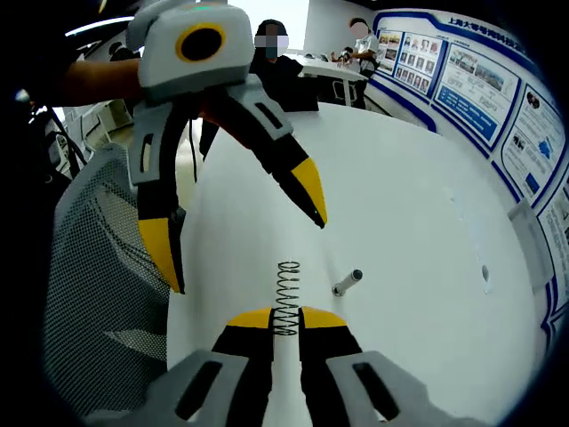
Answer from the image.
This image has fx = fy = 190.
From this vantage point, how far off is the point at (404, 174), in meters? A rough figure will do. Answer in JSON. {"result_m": 0.38}
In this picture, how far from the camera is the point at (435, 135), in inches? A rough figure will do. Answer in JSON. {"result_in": 25}
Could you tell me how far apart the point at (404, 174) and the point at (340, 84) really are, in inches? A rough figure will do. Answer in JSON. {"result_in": 82}
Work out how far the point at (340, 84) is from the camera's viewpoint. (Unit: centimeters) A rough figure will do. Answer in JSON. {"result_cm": 176}
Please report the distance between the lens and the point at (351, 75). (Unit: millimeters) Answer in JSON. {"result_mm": 1492}
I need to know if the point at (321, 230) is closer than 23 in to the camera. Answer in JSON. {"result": true}
